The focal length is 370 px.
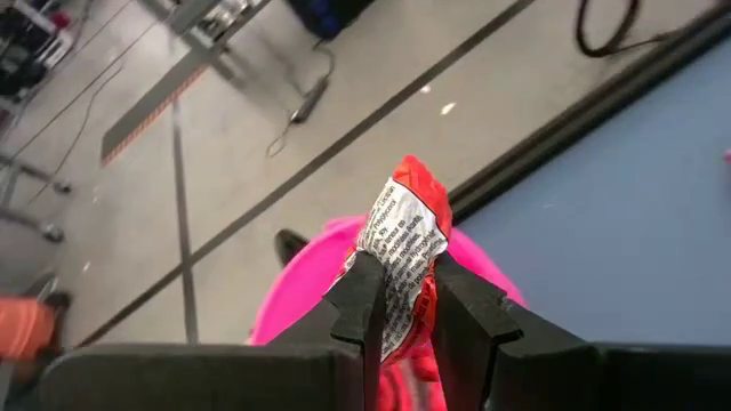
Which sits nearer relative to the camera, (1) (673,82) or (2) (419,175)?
(2) (419,175)

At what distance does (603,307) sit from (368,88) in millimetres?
1708

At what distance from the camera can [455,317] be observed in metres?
0.075

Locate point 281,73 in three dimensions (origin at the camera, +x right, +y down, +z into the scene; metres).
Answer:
(-0.532, -0.829, 2.259)

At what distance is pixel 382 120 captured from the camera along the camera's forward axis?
65.14 inches

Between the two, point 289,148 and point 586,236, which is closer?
point 586,236

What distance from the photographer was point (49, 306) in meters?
2.252

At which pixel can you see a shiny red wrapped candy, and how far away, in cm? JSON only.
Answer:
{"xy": [403, 246], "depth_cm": 9.7}

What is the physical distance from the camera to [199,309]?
167.4 cm

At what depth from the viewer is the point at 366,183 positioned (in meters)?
1.533

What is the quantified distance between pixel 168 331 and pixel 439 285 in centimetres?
196.4

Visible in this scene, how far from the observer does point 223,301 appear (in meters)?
1.622

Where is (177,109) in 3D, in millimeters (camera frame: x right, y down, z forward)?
(-1422, -746, 2741)

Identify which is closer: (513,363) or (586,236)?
(513,363)

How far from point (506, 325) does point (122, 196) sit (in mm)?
3034

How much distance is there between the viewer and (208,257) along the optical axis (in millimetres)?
1809

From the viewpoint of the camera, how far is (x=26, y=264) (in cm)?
279.3

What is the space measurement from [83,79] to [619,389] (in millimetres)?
5133

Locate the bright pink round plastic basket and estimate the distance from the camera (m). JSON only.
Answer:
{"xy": [306, 285], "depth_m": 0.220}
